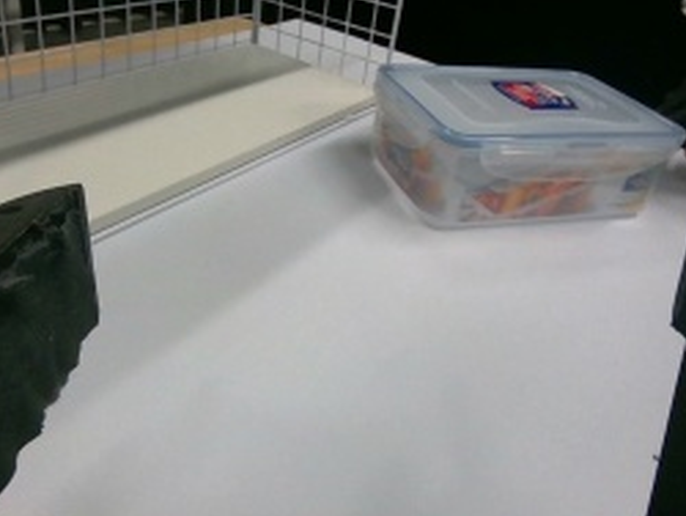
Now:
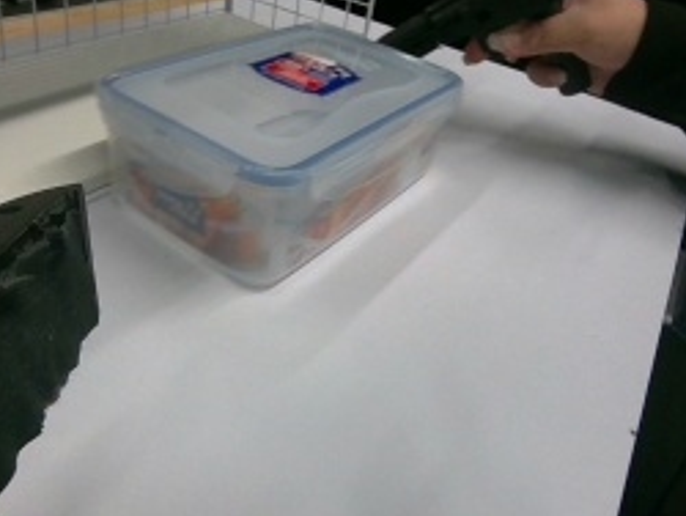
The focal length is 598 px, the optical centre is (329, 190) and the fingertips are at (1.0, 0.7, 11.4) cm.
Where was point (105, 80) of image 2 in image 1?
[138, 112]
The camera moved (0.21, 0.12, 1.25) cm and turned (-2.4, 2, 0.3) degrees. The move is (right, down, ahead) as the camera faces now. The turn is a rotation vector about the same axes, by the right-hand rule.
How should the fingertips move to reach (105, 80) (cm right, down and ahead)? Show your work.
In image 1: (138, 112)
Lens distortion: small
Corrected for the turn = (138, 112) rotated by (2.4, -2, -0.3) degrees = (113, 86)
Disparity in x = 113 - 105 = 8 px, too small to triangulate
Estimated depth ~ 28.5 cm
Right of the camera = (x - centre x) * depth / focal length = (105 - 329) * 28.5 / 598 = -10.7 cm
Down from the camera = (y - centre y) * depth / focal length = (80 - 190) * 28.5 / 598 = -5.2 cm
Offset = (right, down, depth) - fingertips = (-10.7, -5.2, 28.5) - (1.0, 0.7, 11.4) = (-11.7, -5.9, 17.1) cm
Between the fingers? no
